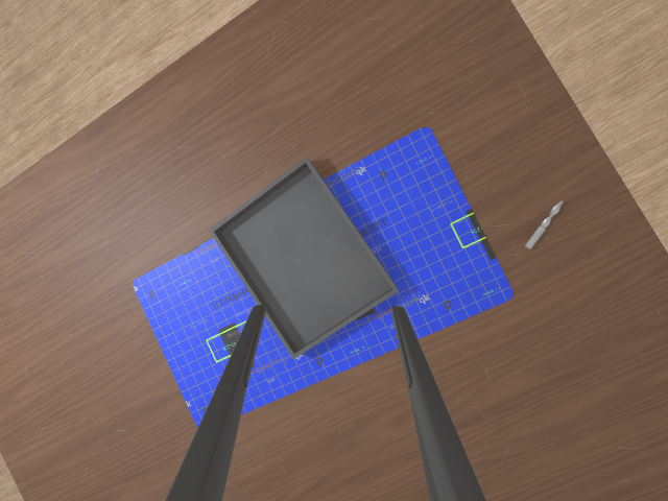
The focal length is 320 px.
<question>Please give distance of pixel (411, 138) from the tray at (303, 259).
A. 4.7 in
B. 26.1 in
C. 8.3 in
D. 14.7 in</question>
<answer>C</answer>
<question>Which of pixel (296, 395) and pixel (58, 125) is at the greater distance from the camera?
A. pixel (58, 125)
B. pixel (296, 395)</question>
<answer>A</answer>
<question>distance from camera to the tray at (303, 259)?
A. 16.8 in
B. 28.5 in</question>
<answer>A</answer>
<question>Which has the larger distance to the camera, pixel (331, 271) or pixel (15, 488)?
A. pixel (15, 488)
B. pixel (331, 271)</question>
<answer>A</answer>
<question>Pixel (357, 387) is how far from the camera?
A. 25.3 in
B. 16.8 in
C. 38.0 in
D. 57.3 in</question>
<answer>B</answer>
<question>If I'm looking through this camera, how far away is pixel (411, 138)?
A. 34.5 in
B. 160.6 in
C. 16.0 in
D. 74.4 in</question>
<answer>C</answer>
<question>10 in: is pixel (371, 7) farther than that from the camera?
A. No
B. Yes</question>
<answer>B</answer>
<question>distance pixel (296, 395) and pixel (371, 7)
A. 20.6 in
B. 35.3 in</question>
<answer>A</answer>
